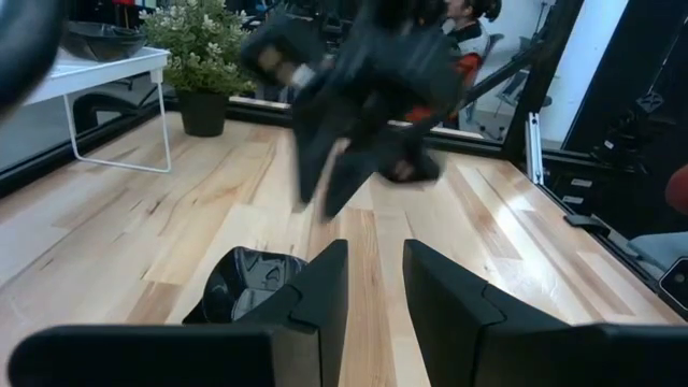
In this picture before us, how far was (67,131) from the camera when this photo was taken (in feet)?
1.595

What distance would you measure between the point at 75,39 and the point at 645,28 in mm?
3290

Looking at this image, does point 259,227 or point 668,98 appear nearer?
point 259,227

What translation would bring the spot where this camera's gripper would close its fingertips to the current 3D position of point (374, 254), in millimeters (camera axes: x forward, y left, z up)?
(269, -21, -43)

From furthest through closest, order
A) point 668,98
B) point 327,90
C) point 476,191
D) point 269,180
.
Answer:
point 668,98, point 476,191, point 269,180, point 327,90

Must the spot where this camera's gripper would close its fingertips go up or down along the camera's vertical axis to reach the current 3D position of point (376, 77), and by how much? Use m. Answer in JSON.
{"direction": "up", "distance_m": 0.104}

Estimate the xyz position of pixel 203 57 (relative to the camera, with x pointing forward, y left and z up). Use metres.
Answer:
(0.516, 0.212, 0.208)

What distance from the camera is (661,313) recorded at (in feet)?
1.187

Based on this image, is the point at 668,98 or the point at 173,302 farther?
the point at 668,98

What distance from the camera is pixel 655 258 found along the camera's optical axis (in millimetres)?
427

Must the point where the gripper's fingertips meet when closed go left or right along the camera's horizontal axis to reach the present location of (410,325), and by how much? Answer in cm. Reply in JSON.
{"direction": "right", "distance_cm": 4.4}

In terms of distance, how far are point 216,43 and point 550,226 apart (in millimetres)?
555

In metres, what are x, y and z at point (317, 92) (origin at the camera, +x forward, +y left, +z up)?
(0.256, 0.021, 0.077)

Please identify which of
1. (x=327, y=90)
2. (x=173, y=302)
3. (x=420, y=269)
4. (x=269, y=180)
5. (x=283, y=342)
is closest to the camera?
(x=283, y=342)

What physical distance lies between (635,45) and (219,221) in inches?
126.55

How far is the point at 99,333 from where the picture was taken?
0.035 m

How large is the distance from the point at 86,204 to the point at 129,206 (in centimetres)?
4.3

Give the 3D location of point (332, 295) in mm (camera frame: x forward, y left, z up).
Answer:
(70, 3, -20)

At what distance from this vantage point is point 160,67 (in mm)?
395

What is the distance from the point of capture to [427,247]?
0.325 feet

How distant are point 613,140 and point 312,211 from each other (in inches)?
27.76

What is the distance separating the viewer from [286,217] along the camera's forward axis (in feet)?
1.364

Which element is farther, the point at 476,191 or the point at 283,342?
the point at 476,191

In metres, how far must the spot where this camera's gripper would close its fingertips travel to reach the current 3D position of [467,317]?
0.048

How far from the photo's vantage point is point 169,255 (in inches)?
12.87

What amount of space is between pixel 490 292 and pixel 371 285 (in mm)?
270

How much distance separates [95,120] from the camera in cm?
57.1
